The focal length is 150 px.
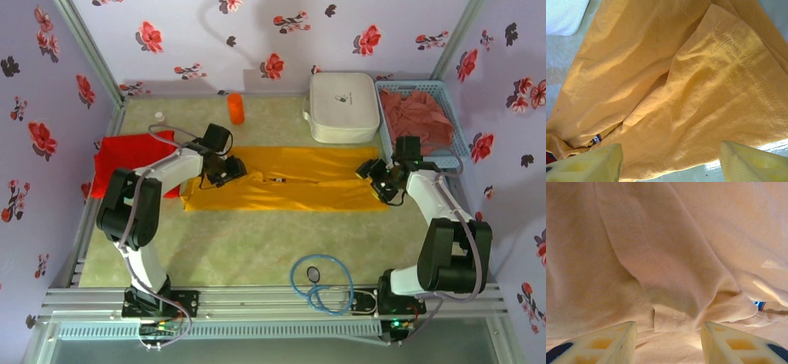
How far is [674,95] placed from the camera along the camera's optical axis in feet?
0.575

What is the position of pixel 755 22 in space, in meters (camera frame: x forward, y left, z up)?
(0.117, -0.070, 0.055)

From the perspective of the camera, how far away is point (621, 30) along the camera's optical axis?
189 mm

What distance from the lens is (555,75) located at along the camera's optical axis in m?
0.325

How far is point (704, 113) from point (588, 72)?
0.210 m

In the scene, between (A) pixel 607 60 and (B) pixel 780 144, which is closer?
(B) pixel 780 144

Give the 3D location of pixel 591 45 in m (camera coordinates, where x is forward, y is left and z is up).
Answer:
(0.229, 0.120, 0.072)

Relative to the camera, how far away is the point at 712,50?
0.128 meters

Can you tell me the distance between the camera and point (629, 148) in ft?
0.837

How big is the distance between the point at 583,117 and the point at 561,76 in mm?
101

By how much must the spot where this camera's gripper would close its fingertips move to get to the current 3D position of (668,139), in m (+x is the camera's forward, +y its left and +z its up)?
(0.109, 0.001, -0.029)

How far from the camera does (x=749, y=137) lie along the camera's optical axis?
0.145m

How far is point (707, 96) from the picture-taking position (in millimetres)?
155

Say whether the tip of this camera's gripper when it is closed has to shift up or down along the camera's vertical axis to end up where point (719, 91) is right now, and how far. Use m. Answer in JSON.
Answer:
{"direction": "up", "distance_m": 0.036}

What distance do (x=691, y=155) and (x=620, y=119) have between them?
12.7 centimetres

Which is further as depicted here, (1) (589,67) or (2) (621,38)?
(1) (589,67)

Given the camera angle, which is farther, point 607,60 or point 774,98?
point 607,60

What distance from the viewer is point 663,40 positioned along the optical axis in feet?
0.532

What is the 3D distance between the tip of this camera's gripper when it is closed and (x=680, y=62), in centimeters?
8.0

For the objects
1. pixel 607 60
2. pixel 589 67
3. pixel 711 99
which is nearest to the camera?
pixel 711 99

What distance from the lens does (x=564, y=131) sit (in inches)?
15.49

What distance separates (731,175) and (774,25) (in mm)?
112

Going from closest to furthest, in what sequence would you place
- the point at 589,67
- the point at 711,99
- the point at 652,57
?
the point at 711,99 < the point at 652,57 < the point at 589,67

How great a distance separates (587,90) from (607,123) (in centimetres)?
7.4

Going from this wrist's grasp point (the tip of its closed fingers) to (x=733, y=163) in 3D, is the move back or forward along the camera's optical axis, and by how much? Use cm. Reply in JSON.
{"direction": "back", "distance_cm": 1.9}

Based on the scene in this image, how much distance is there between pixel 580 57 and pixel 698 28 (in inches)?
8.62

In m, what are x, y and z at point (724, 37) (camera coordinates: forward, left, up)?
(0.121, -0.046, 0.044)
